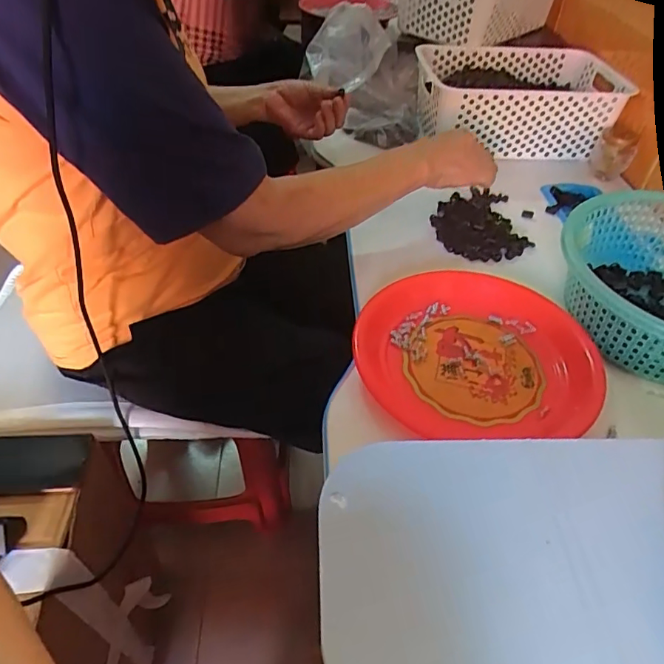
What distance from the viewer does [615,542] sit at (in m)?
0.310

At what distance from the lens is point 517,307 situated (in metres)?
0.531

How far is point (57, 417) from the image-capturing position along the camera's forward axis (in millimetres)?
655

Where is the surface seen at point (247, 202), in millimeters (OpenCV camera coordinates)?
(-78, -120, 468)

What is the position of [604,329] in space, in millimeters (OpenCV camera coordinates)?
(256, -2, 475)

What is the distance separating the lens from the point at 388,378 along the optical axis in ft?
1.582

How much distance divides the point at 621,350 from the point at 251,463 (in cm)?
73.1

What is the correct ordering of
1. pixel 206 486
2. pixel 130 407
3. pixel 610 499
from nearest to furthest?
pixel 610 499 < pixel 130 407 < pixel 206 486

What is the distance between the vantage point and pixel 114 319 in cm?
59.8

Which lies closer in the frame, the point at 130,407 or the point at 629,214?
the point at 629,214

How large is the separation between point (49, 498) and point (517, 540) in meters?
0.508

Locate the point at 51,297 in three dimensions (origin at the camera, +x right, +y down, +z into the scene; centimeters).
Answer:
(-32.3, -4.0, 58.3)

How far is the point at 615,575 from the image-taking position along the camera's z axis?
11.83 inches

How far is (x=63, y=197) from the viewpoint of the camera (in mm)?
485

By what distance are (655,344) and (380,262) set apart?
0.986 feet

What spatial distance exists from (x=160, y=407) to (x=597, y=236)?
56.0 cm

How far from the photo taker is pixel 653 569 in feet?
0.979

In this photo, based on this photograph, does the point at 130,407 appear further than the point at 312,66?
No

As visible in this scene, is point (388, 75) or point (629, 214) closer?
point (629, 214)

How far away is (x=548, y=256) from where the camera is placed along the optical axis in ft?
2.078

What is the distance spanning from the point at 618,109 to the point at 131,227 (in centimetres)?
67.6

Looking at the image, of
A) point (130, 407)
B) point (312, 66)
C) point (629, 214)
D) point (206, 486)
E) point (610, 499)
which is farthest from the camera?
point (206, 486)

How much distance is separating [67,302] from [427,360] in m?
0.407
